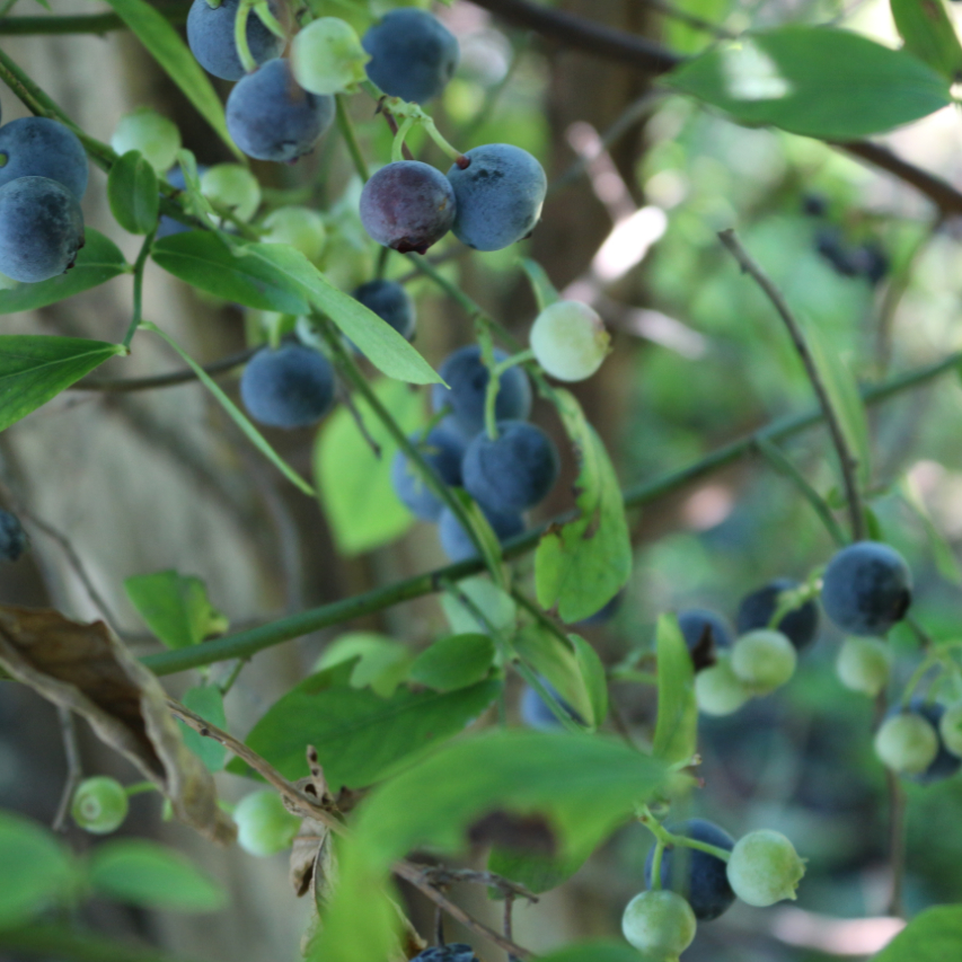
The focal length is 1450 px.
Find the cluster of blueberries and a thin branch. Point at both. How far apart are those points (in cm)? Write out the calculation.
Cluster of blueberries: at (11, 190), depth: about 15.0 cm
Thin branch: at (813, 377), depth: about 20.8 cm
Offset across the image: about 9.8 cm
Depth offset = 20.8 - 15.0 = 5.8 cm
Distance = sqrt(offset across the image^2 + depth offset^2) = sqrt(9.8^2 + 5.8^2) = 11.4 cm
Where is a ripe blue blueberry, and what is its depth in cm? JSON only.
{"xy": [36, 155], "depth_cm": 15.9}
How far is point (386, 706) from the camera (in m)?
0.190
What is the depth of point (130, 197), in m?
0.158
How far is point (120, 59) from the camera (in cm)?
28.6
